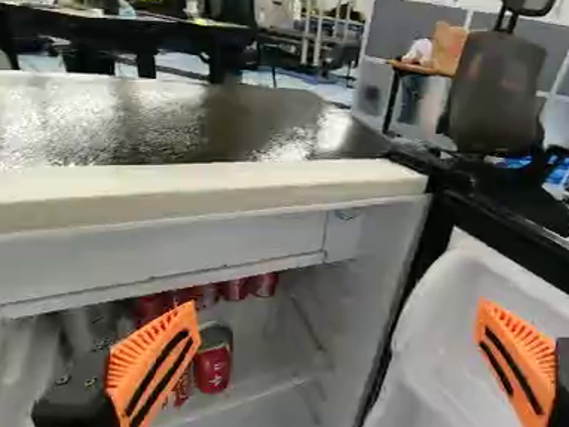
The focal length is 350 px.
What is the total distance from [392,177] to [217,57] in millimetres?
2418

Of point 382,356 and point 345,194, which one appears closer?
point 345,194

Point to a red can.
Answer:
(213,359)

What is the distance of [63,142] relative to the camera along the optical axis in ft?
1.056

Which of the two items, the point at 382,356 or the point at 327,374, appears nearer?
the point at 382,356

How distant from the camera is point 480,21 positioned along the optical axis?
285.9 cm

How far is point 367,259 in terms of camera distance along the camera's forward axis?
458 mm

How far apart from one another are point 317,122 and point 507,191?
1.164m

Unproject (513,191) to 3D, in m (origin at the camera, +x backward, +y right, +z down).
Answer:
(-1.283, 0.898, -0.089)

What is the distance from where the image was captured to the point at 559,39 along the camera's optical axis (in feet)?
9.392

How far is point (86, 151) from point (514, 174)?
5.345 ft

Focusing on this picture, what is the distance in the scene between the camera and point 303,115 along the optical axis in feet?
1.584

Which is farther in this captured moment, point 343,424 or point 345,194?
point 343,424

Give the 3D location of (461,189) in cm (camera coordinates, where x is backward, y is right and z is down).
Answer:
(-32.4, 17.1, -2.3)

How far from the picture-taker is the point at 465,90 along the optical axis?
1.325 metres

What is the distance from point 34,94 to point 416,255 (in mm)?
458

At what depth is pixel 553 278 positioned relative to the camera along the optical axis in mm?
253

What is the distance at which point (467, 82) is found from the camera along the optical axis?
1.322 metres
